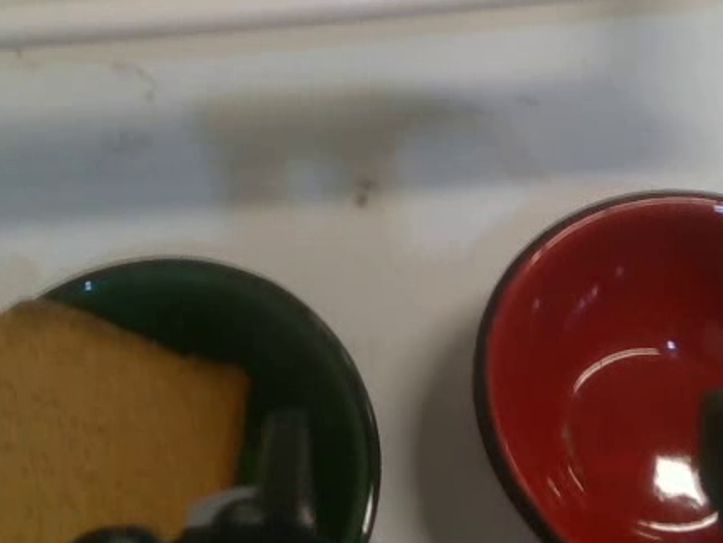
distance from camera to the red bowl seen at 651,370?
approx. 397 millimetres
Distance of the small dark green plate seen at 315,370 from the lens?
approx. 352 millimetres
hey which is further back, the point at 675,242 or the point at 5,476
the point at 675,242
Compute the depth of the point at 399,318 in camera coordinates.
approx. 427 millimetres
